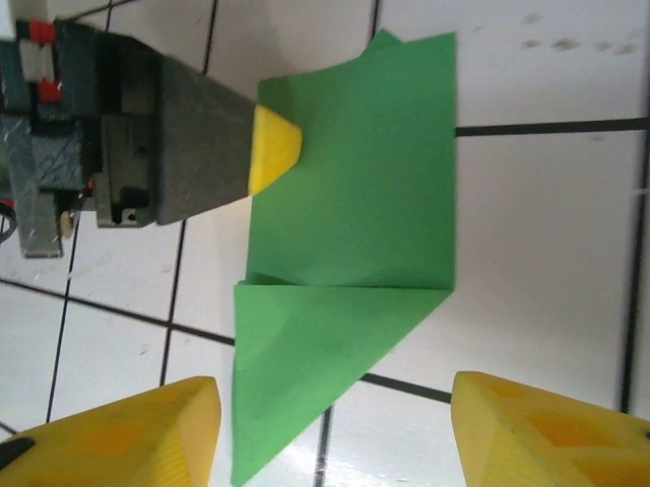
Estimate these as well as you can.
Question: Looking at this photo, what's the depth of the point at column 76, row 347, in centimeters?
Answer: Looks like 25.4 cm.

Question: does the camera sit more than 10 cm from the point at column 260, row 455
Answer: yep

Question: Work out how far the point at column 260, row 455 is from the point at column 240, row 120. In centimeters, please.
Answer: Best guess: 14.5 cm.

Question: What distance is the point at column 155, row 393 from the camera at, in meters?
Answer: 0.082 m.

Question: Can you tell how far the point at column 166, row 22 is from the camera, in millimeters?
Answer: The camera is 243 mm from the point at column 166, row 22.

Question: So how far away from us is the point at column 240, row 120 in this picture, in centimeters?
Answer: That's 14.5 cm.

